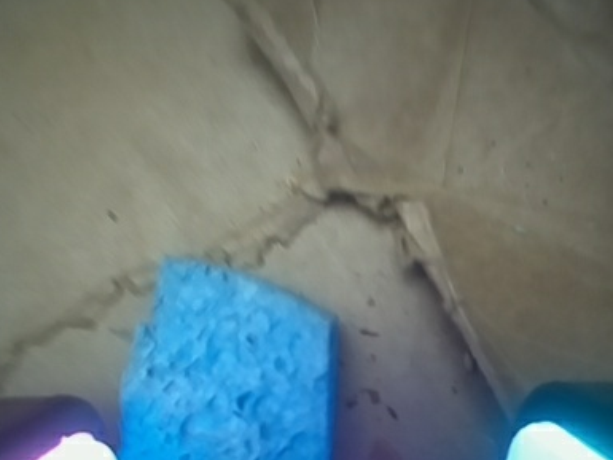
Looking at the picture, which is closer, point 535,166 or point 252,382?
point 252,382

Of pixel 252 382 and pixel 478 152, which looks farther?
pixel 478 152

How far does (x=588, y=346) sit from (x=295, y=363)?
0.048 meters

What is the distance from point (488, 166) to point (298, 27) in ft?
0.129

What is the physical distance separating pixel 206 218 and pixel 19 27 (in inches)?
1.94

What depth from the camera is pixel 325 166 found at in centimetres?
8.4

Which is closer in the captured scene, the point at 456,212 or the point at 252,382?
the point at 252,382

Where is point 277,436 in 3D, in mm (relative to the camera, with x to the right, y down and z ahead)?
(-4, 26, 65)

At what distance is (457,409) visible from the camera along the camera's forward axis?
82 mm

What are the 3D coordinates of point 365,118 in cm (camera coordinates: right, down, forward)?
(1.0, -1.9, 8.9)

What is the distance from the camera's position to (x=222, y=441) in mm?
65

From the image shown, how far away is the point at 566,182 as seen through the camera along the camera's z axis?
90 millimetres

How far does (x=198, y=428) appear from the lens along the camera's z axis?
0.065 m

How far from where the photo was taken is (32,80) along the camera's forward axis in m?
0.090

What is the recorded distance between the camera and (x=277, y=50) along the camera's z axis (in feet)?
0.266

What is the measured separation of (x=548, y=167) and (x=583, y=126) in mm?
11

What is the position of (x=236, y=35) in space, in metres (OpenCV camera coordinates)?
(-0.013, -0.035, 0.095)

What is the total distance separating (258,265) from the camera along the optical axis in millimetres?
85

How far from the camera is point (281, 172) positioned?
0.294 ft

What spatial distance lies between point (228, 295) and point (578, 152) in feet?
0.216
